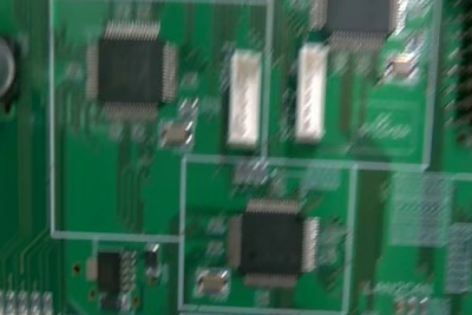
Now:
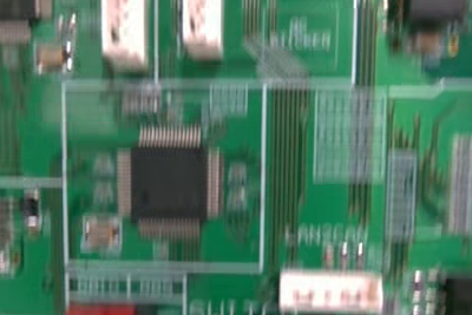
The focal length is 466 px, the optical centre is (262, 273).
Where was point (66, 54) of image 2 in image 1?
[188, 133]
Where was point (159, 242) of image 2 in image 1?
[262, 291]
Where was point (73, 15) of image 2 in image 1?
[195, 100]
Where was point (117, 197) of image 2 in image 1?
[227, 253]
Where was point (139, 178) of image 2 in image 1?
[247, 239]
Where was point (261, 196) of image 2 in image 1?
[346, 256]
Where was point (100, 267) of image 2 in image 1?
[210, 311]
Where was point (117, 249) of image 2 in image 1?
[225, 296]
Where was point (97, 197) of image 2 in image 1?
[209, 253]
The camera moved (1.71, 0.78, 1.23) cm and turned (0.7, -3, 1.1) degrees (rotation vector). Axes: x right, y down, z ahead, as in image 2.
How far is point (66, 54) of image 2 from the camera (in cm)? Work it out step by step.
In image 1: (188, 133)
Lens distortion: small
Without the rotation = (188, 133) rotated by (-0.7, 3, -1.1) degrees = (210, 141)
Parallax in x = 210 - 66 = 144 px
Pixels from centre = 210 - 262 = -52 px
Depth = (focal length × move right - pixels from centre × move ahead) / parallax = (466 × 1.71 - (-52) × 1.23) / 144 = (796.86 - (-63.96)) / 144 = 860.82 / 144 = 6.0 cm
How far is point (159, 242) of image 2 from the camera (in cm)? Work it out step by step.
In image 1: (262, 291)
Lens distortion: small
Without the rotation = (262, 291) rotated by (-0.7, 3, -1.1) degrees = (287, 296)
Parallax in x = 287 - 159 = 128 px
Pixels from centre = 287 - 262 = 25 px
Depth = (focal length × move right - pixels from centre × move ahead) / parallax = (466 × 1.71 - 25 × 1.23) / 128 = (796.86 - 30.75) / 128 = 766.11 / 128 = 6.0 cm
